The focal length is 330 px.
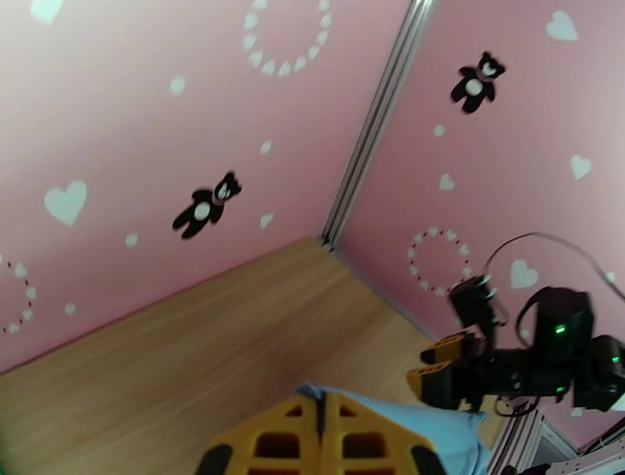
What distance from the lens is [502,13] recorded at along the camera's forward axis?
441 millimetres

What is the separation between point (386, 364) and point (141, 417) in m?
0.484

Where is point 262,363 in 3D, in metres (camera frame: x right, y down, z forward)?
(-0.099, 0.216, 0.561)

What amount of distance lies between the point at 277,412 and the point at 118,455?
48.1 cm

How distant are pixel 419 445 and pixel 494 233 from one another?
26.46 inches

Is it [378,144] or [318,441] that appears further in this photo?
[378,144]

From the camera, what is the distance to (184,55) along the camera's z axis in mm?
345

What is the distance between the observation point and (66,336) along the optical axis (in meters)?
0.439

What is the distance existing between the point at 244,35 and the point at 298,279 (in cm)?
52.8

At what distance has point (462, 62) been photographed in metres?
0.550

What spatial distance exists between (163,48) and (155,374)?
498 mm

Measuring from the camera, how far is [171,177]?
460 mm

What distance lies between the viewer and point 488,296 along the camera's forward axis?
30.9 cm

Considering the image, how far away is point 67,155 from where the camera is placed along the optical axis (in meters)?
0.303

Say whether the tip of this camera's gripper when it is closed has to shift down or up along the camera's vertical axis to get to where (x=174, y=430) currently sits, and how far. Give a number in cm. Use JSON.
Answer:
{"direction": "down", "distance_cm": 24.3}

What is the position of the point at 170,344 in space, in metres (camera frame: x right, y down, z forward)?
(-0.262, 0.181, 0.526)

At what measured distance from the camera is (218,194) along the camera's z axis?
0.553 meters

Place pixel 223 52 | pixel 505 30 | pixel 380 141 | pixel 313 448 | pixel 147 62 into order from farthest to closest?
pixel 380 141 > pixel 505 30 > pixel 223 52 > pixel 147 62 > pixel 313 448

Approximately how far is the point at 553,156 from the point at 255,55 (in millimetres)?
565

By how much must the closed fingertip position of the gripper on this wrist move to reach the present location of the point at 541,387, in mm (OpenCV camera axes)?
(237, 104, 168)

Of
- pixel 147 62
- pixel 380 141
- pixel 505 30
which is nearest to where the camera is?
pixel 147 62

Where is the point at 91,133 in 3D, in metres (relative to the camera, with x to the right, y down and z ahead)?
(-0.281, -0.137, 0.315)

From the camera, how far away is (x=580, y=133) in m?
0.431

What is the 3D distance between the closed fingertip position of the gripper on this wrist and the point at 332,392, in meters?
0.007

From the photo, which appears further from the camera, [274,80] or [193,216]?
[193,216]

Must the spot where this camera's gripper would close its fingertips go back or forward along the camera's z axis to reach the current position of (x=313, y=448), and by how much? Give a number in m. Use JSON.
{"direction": "back", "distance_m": 0.029}

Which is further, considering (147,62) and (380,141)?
(380,141)
